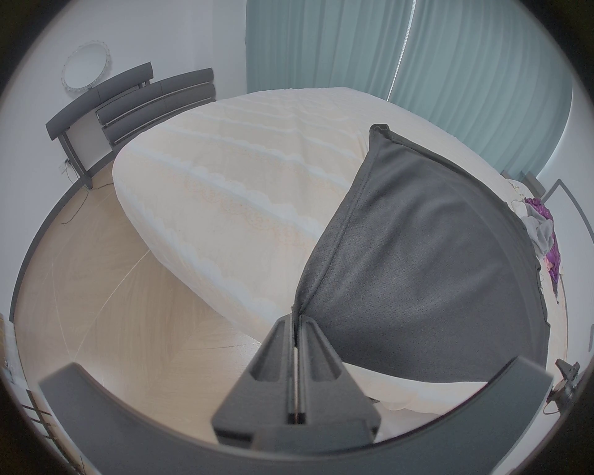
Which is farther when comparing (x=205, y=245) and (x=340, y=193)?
(x=340, y=193)

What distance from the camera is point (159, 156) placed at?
17.5 centimetres

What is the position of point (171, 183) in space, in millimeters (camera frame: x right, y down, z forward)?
(-142, -61, 149)

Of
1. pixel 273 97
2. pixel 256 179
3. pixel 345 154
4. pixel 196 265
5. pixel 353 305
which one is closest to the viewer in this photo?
pixel 353 305

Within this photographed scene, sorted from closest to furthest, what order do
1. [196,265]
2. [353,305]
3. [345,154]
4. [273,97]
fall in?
[353,305] < [196,265] < [345,154] < [273,97]

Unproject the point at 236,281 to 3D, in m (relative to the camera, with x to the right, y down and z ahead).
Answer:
(-0.044, 0.032, 0.110)

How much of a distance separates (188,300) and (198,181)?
19.59 inches

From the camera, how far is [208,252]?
0.387 ft

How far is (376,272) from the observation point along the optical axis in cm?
10.5

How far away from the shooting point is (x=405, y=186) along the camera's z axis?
15.5 centimetres

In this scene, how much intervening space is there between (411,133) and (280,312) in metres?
0.565

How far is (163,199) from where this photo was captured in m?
0.142

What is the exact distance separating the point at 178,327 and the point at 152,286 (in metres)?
0.205

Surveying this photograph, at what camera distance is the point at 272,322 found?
4.05 inches

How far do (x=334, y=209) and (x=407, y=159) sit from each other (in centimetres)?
16.6

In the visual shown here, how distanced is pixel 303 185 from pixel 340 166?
69 mm

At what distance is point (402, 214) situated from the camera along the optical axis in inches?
5.15

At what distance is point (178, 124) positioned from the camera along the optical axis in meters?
0.237

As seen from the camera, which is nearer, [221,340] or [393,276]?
[393,276]

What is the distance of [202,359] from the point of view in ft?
1.217

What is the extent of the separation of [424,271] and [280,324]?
0.114 meters

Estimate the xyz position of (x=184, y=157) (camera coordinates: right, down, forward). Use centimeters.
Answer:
(-14.9, -10.7, 17.4)
